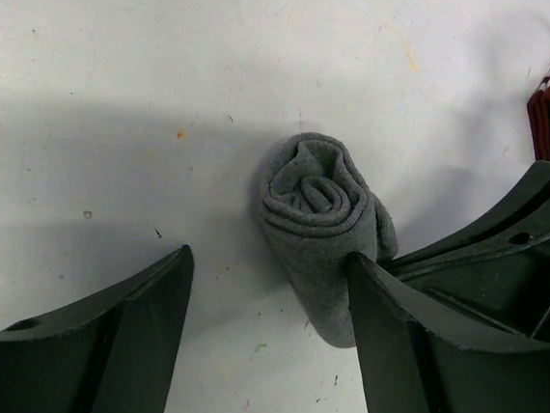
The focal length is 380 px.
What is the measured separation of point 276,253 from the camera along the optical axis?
0.548 ft

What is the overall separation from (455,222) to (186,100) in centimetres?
21.5

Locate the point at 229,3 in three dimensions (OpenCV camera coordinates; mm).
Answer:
(-18, -78, 147)

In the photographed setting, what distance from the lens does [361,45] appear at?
18.9 centimetres

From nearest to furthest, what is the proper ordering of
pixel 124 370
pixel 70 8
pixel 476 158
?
pixel 124 370, pixel 70 8, pixel 476 158

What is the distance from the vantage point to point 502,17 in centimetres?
25.9

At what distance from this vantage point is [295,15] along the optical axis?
16.5cm

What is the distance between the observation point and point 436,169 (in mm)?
245

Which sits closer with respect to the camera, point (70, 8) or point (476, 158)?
point (70, 8)

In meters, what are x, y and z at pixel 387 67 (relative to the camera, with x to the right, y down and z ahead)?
(0.061, -0.075, 0.202)

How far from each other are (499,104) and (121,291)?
0.29m

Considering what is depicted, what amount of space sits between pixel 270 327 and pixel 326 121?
0.11 meters

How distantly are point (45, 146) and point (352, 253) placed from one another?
0.11 m

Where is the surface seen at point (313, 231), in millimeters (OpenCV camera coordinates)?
(15, 10, 149)

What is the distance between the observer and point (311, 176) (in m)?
0.17

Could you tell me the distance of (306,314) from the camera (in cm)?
20.0

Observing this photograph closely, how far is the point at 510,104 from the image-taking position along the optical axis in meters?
0.29

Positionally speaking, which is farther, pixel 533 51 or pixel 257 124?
pixel 533 51

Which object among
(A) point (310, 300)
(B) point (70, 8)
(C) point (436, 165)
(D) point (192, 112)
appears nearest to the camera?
(B) point (70, 8)

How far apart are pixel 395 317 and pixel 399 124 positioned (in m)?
0.16

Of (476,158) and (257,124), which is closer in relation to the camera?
(257,124)

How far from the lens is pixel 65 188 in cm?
12.6

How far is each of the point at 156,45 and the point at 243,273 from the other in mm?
99
